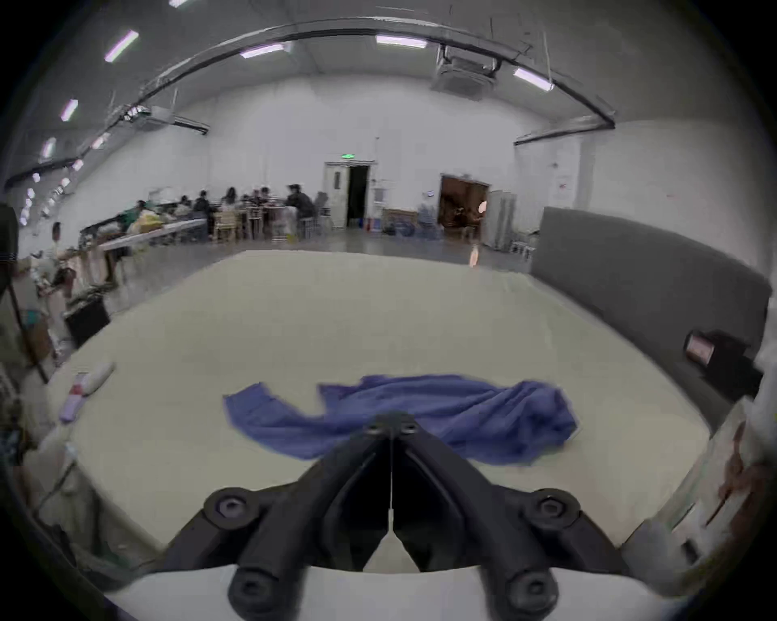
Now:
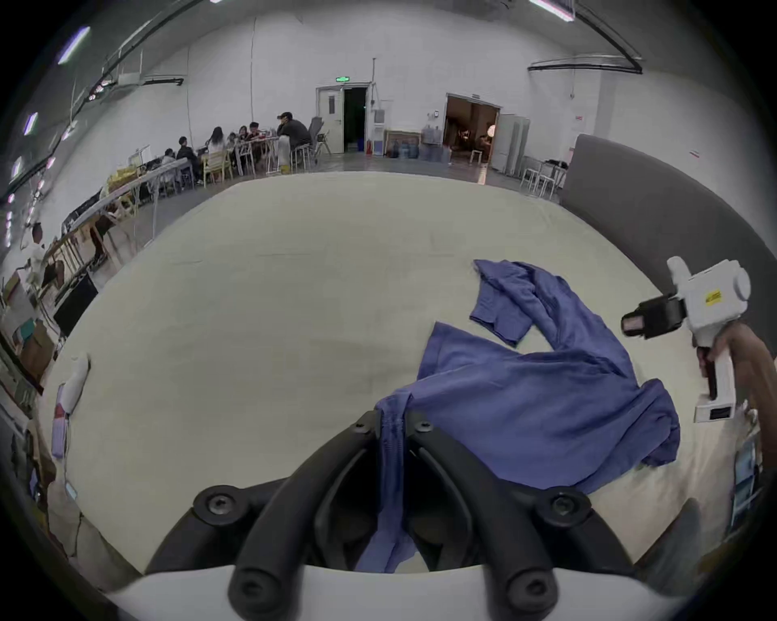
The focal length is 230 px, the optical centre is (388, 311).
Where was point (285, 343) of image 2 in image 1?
[220, 384]
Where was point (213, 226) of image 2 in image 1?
[202, 286]
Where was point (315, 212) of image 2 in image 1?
[283, 287]
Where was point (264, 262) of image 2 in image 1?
[228, 323]
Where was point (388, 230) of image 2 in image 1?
[336, 307]
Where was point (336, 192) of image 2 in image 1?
[309, 270]
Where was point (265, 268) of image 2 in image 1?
[228, 328]
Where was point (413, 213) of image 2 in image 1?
[366, 292]
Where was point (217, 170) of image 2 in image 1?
[228, 228]
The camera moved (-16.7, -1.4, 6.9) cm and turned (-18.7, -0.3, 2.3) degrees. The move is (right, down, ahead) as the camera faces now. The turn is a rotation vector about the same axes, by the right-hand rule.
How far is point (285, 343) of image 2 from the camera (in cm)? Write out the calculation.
Match in image 1: (220, 384)
Lens distortion: too large to triangulate
Estimated depth: about 31.8 cm
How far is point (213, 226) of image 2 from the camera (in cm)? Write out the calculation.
Match in image 1: (202, 286)
Lens distortion: too large to triangulate
Estimated depth: about 62.9 cm
